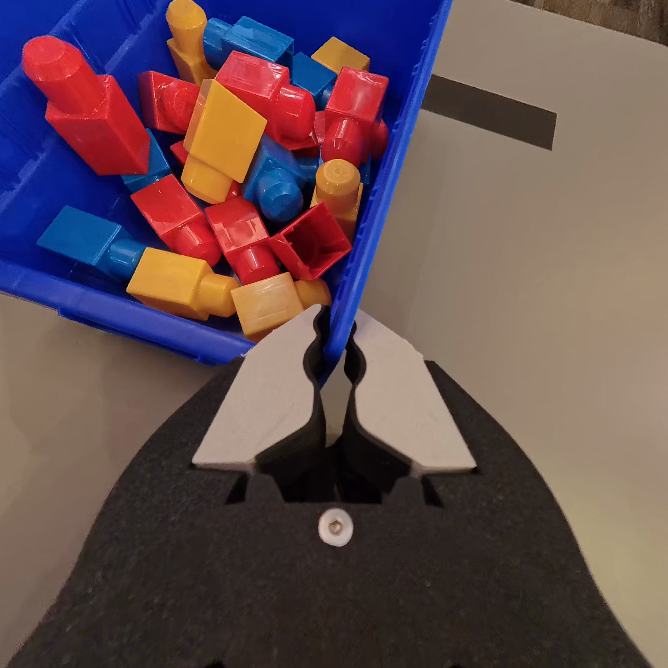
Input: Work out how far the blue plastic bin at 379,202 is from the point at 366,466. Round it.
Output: 4 inches
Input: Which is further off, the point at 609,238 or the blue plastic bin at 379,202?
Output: The point at 609,238
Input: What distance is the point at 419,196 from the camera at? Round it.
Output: 9 inches
